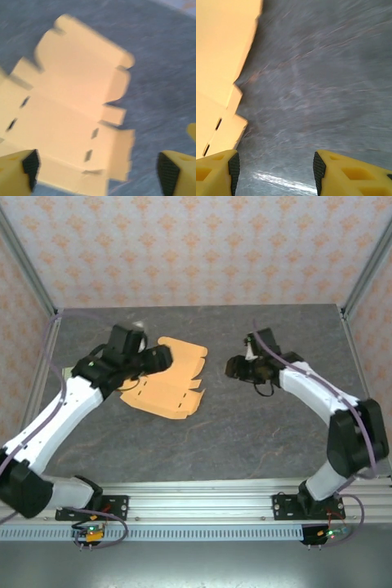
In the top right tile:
Query: How far to go forward till I'm level with the paper box @ (x=196, y=81)?
A) 10.6 cm B) 34.6 cm C) 19.2 cm D) 5.9 cm
Result: C
Query: Checking alignment with the paper box @ (x=196, y=81): does the arm go left or right?
A) right B) left
Result: B
